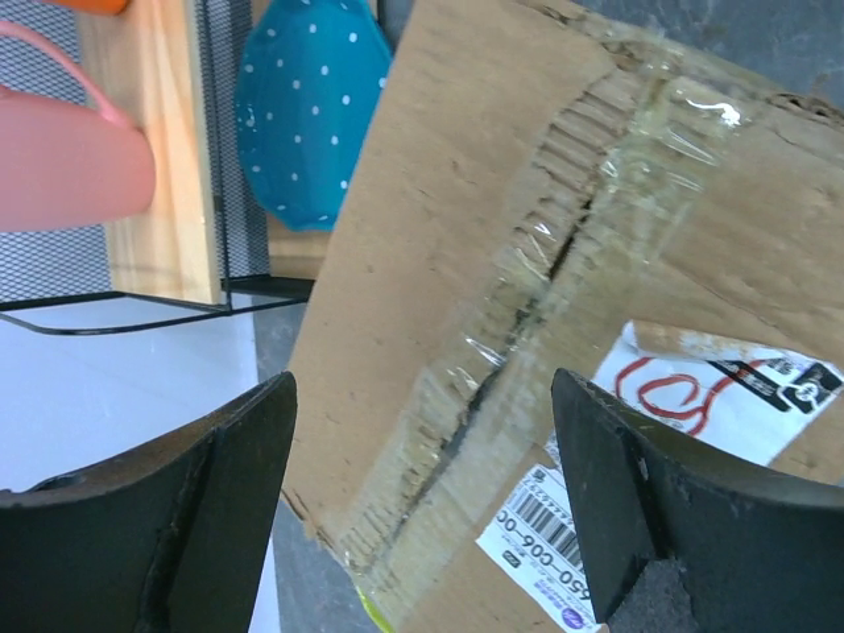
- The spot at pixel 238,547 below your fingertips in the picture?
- Yes.
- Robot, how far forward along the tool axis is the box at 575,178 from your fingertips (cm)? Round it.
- The box at 575,178: 5 centimetres.
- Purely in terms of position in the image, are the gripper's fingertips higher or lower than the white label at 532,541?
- In the image, the gripper's fingertips appear higher than the white label at 532,541.
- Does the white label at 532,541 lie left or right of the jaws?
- My answer: right.
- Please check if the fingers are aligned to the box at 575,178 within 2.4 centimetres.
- no
